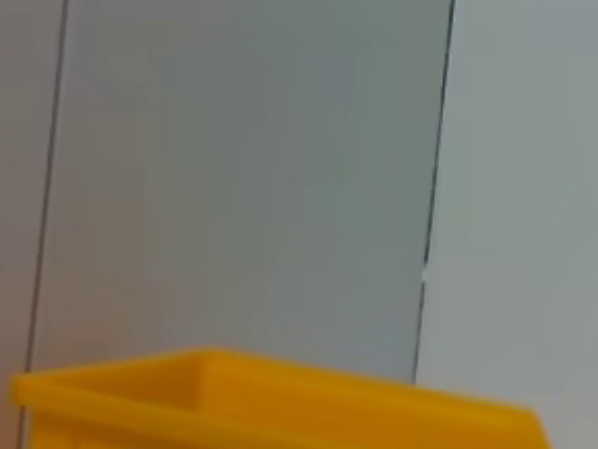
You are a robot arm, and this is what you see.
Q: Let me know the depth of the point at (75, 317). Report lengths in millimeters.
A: 612 millimeters.
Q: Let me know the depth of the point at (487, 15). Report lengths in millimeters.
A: 902 millimeters.
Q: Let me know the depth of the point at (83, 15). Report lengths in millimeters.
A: 593 millimeters.
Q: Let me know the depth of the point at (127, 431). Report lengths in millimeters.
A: 512 millimeters.
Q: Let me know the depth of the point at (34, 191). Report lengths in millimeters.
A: 579 millimeters.
